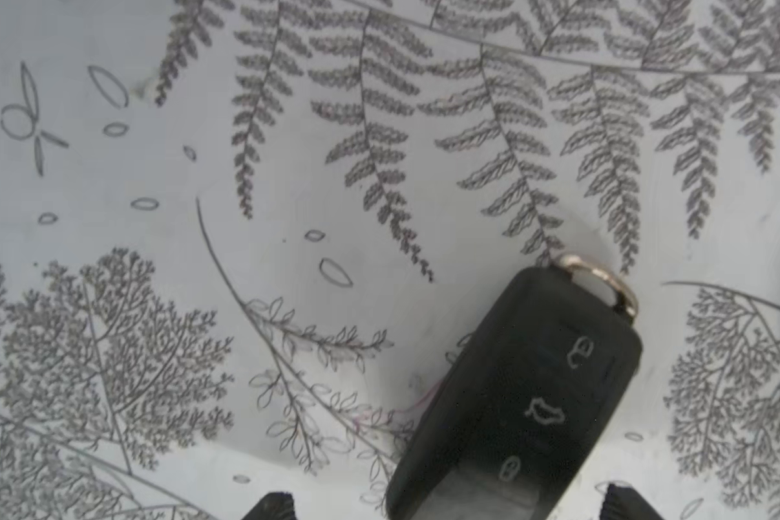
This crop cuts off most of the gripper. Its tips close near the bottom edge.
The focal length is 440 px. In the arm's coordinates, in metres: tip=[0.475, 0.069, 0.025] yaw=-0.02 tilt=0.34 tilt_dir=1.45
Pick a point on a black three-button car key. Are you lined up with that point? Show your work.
Black three-button car key: pixel (514, 414)
Spot straight below the gripper: (442, 507)
Offset right in the image ≈ 0.014 m
Offset up in the image ≈ 0.023 m
Image right, in the arm's axes = (cos(yaw), sin(yaw)) = (cos(-0.02), sin(-0.02)) = (1.000, -0.020)
Image up, in the arm's axes = (-sin(yaw), cos(yaw)) = (0.020, 1.000)
Move = offset right · image right + offset up · image up = 0.014 · (1.000, -0.020) + 0.023 · (0.020, 1.000) = (0.014, 0.023) m
Target = tip + move = (0.475, 0.069) + (0.014, 0.023) = (0.489, 0.092) m
Length of the move = √(0.014² + 0.023²) = 0.027 m
Lined up (within 0.02 m)? 0.027 ≥ 0.02, so no
